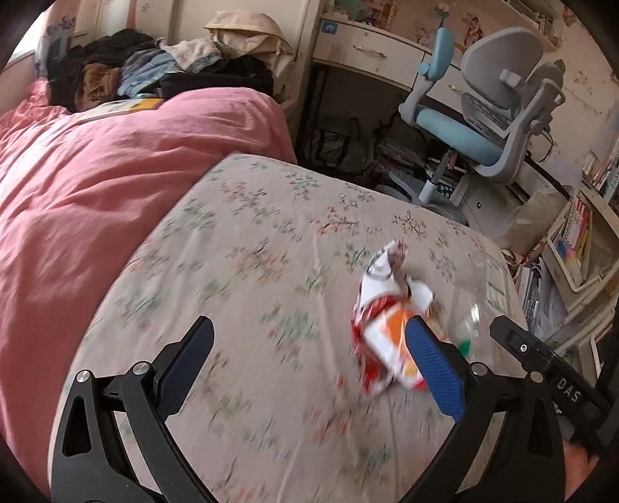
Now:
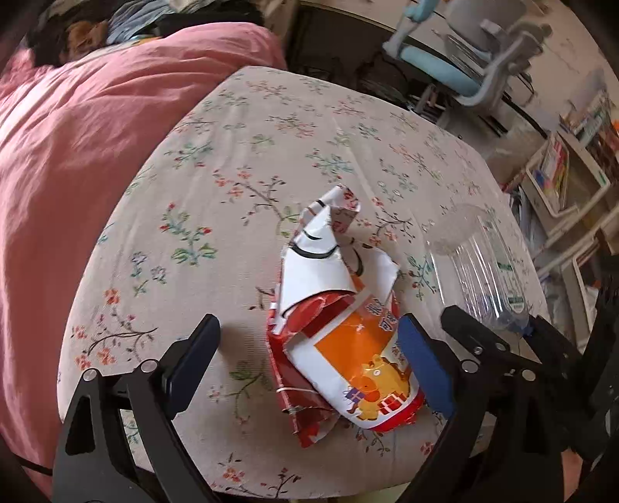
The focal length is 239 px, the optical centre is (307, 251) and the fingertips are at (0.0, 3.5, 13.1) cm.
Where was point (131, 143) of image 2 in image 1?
[87, 279]
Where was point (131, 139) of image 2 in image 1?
[88, 274]
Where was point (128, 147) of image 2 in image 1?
[85, 284]
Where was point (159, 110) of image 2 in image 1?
[117, 234]
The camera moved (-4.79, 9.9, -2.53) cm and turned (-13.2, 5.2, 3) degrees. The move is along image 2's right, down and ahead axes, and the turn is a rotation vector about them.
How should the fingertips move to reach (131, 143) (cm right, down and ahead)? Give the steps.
In image 1: (87, 279)
Lens distortion: too large to triangulate
Estimated depth ≈ 14.9 cm
Right of the camera ≈ -15.3 cm
Down from the camera ≈ -9.4 cm
Offset = (right, down, depth) − fingertips = (-15.3, -9.4, 14.9) − (0.0, 3.5, 13.1) = (-15.3, -12.9, 1.8) cm
Between the fingers? no
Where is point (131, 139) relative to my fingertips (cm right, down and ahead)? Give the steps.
In image 1: (88, 274)
Lens distortion: too large to triangulate
Estimated depth ≈ 14.9 cm
Right of the camera ≈ -15.4 cm
Down from the camera ≈ -9.8 cm
Offset = (right, down, depth) − fingertips = (-15.4, -9.8, 14.9) − (0.0, 3.5, 13.1) = (-15.4, -13.3, 1.8) cm
Between the fingers? no
